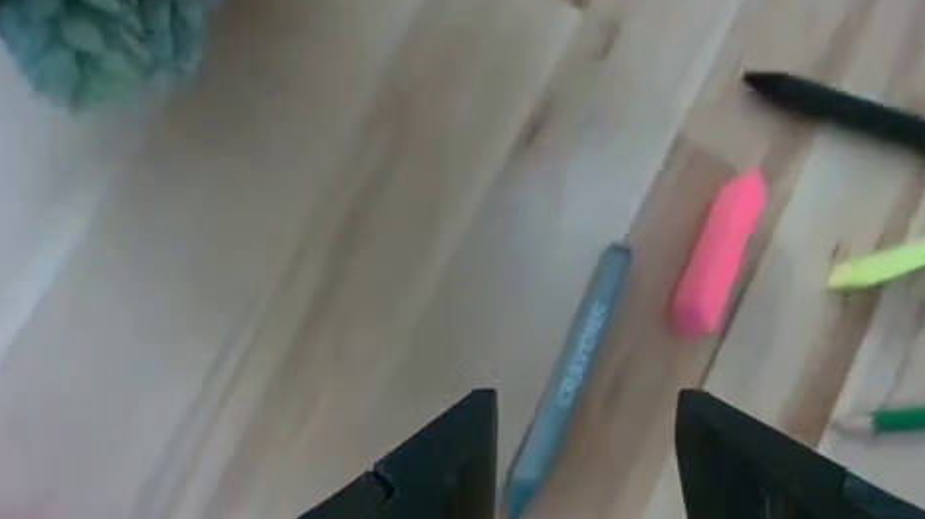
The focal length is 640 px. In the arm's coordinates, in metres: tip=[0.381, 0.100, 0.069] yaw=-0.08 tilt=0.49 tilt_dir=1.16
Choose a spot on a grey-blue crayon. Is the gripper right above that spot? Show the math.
Grey-blue crayon: at (545, 434)
Going straight down, the gripper lands at: (526, 404)
Offset right in the picture ≈ 0.006 m
Offset up in the picture ≈ -0.010 m
Picture right, in the arm's axes = (cos(yaw), sin(yaw)) = (cos(-0.08), sin(-0.08)) = (0.997, -0.080)
Picture up, in the arm's axes = (-sin(yaw), cos(yaw)) = (0.080, 0.997)
Move = offset right * picture right + offset up * picture up = 0.006 * (0.997, -0.080) + (-0.010) * (0.080, 0.997) = (0.005, -0.010) m
New position = tip + move = (0.381, 0.100) + (0.005, -0.010) = (0.386, 0.090) m
Distance to move = sqrt(0.005^2 + (-0.010)^2) = 0.011 m
Lined up (within 0.02 m)? 0.011 < 0.02, so yes
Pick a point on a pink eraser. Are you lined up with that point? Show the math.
Pink eraser: at (704, 292)
Going straight down, the gripper lands at: (526, 404)
Offset right in the picture ≈ 0.054 m
Offset up in the picture ≈ 0.033 m
Picture right, in the arm's axes = (cos(yaw), sin(yaw)) = (cos(-0.08), sin(-0.08)) = (0.997, -0.080)
Picture up, in the arm's axes = (-sin(yaw), cos(yaw)) = (0.080, 0.997)
Move = offset right * picture right + offset up * picture up = 0.054 * (0.997, -0.080) + 0.033 * (0.080, 0.997) = (0.056, 0.029) m
New position = tip + move = (0.381, 0.100) + (0.056, 0.029) = (0.437, 0.129) m
Distance to move = sqrt(0.056^2 + 0.029^2) = 0.063 m
Lined up (within 0.02 m)? 0.063 >= 0.02, so no
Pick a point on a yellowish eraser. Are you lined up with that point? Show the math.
Yellowish eraser: at (888, 264)
Going straight down, the gripper lands at: (526, 404)
Offset right in the picture ≈ 0.110 m
Offset up in the picture ≈ 0.042 m
Picture right, in the arm's axes = (cos(yaw), sin(yaw)) = (cos(-0.08), sin(-0.08)) = (0.997, -0.080)
Picture up, in the arm's axes = (-sin(yaw), cos(yaw)) = (0.080, 0.997)
Move = offset right * picture right + offset up * picture up = 0.110 * (0.997, -0.080) + 0.042 * (0.080, 0.997) = (0.113, 0.033) m
New position = tip + move = (0.381, 0.100) + (0.113, 0.033) = (0.494, 0.133) m
Distance to move = sqrt(0.113^2 + 0.033^2) = 0.118 m
Lined up (within 0.02 m)? 0.118 >= 0.02, so no
